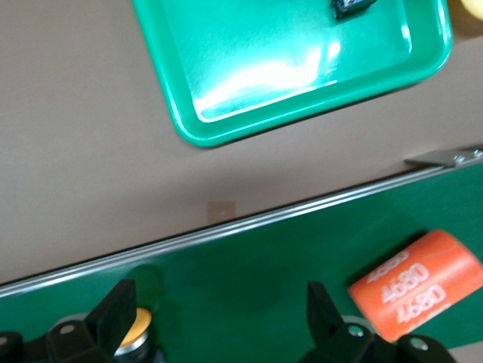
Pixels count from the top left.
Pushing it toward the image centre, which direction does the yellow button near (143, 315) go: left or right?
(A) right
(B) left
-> (A) right
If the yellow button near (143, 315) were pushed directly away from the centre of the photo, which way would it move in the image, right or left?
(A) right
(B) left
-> (B) left
